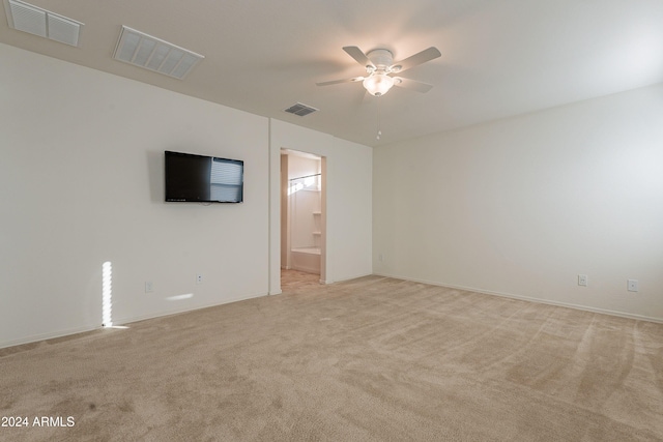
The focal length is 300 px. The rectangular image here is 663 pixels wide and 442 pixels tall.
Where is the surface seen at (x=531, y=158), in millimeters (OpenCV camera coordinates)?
(2818, -874, 4199)

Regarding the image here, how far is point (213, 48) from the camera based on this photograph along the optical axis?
2.64 m

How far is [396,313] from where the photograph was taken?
3.61 meters

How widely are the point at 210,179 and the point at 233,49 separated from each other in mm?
1590

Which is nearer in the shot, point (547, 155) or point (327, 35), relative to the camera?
point (327, 35)

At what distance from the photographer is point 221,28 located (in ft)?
7.79

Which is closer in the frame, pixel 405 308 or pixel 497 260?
pixel 405 308

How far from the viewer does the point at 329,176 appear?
211 inches

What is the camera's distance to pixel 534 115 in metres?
4.17

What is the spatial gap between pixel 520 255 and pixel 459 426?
3.43 meters

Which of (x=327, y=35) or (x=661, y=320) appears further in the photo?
(x=661, y=320)

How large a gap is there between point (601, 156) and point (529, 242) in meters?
1.33

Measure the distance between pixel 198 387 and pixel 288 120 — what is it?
3.70 m

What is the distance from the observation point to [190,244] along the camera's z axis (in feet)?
12.1

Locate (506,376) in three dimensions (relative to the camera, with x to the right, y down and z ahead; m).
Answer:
(1.26, 1.12, 2.16)

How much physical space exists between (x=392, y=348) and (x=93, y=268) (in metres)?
3.02

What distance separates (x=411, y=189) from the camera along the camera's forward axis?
219 inches

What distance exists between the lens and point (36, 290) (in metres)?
2.72

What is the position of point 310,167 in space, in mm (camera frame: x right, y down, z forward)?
(-536, -1359, 7535)

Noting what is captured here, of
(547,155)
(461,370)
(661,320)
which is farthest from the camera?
(547,155)

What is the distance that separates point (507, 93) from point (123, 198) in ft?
14.8

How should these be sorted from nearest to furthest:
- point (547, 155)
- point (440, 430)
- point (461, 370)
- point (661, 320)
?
point (440, 430) < point (461, 370) < point (661, 320) < point (547, 155)

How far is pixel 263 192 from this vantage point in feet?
14.4
